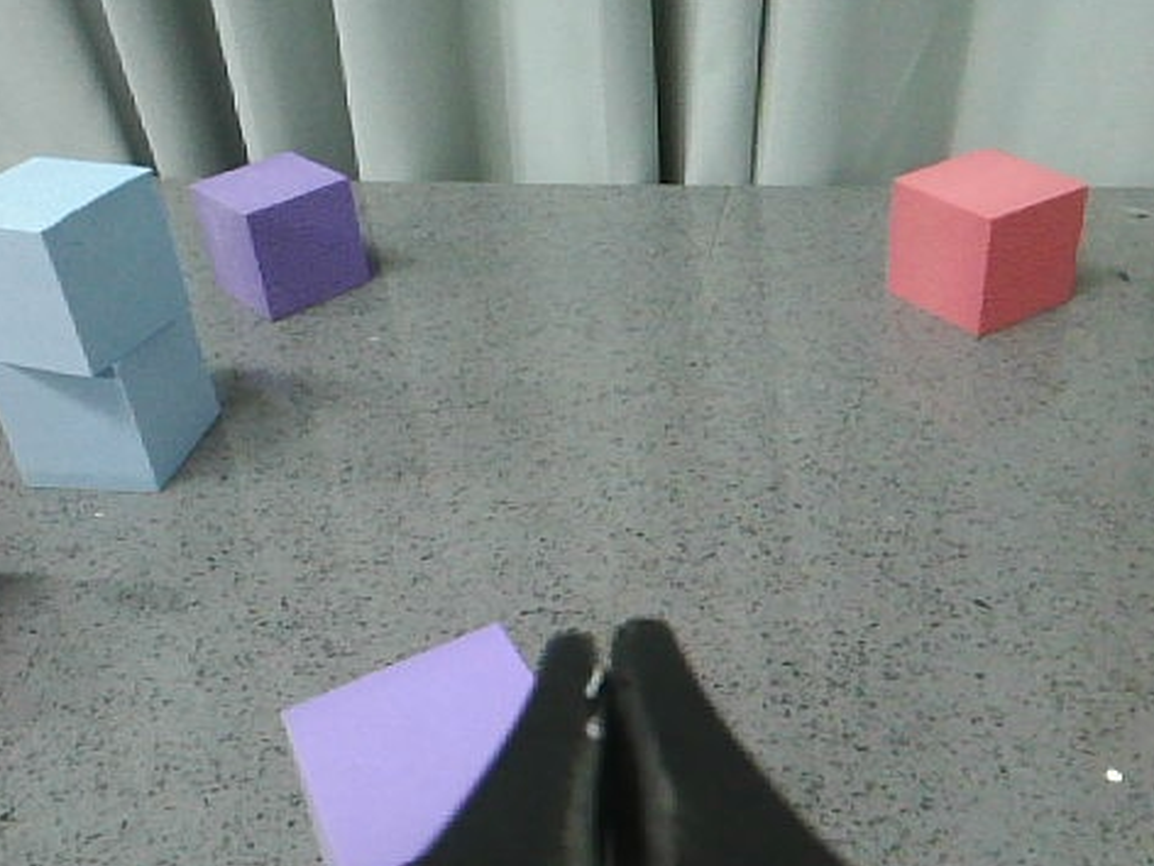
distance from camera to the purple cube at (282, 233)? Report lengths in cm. Around 60.1 centimetres.
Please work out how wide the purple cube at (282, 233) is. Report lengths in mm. Looks like 83 millimetres.
